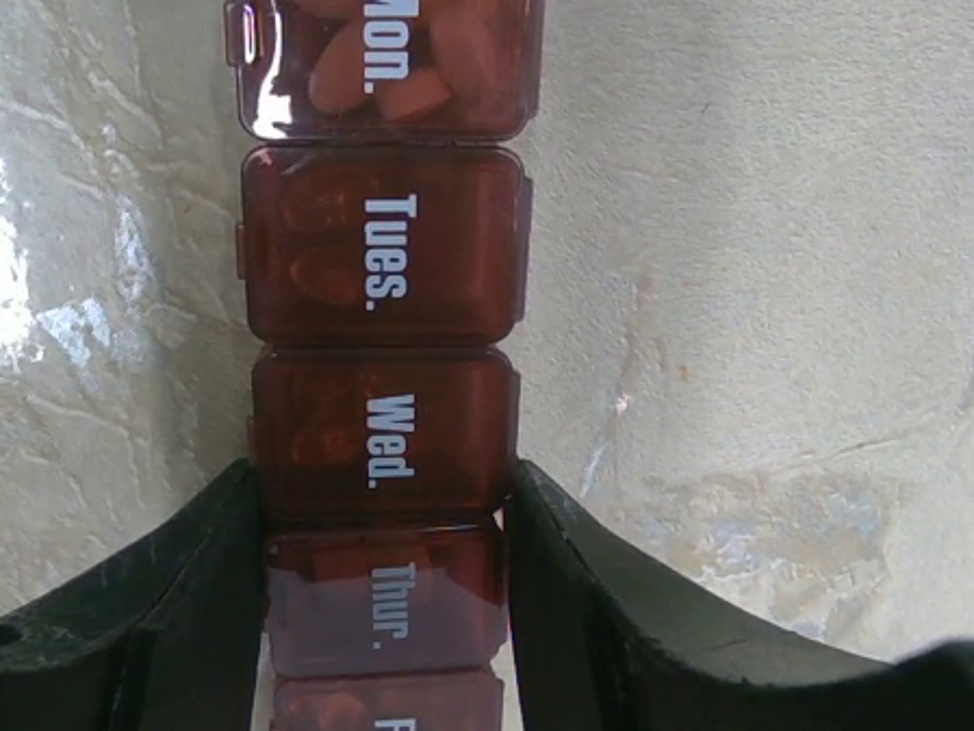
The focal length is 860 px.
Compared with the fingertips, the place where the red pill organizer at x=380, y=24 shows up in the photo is higher.
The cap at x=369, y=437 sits 2.5 cm from the gripper's fingertips.
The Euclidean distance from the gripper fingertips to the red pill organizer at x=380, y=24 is 7.5 cm.
